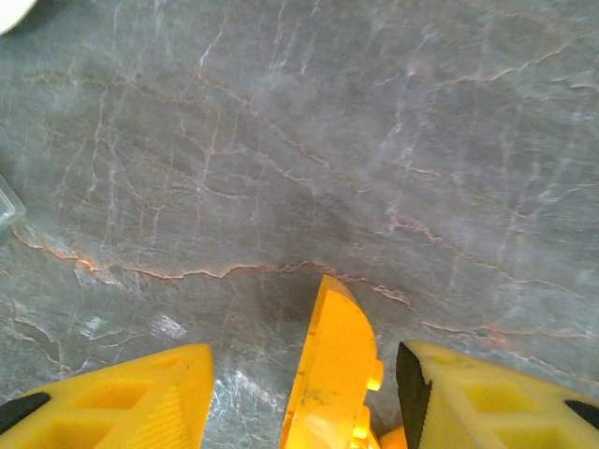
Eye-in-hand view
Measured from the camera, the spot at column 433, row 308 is 14.0 cm away.
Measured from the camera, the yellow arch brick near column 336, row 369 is 11.0 cm away.
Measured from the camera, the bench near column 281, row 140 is 14.2 cm away.
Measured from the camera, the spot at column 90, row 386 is 7.1 cm away.
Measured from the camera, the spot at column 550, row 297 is 13.8 cm away.
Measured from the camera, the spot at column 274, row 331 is 14.3 cm away.
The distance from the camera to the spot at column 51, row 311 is 14.6 cm.
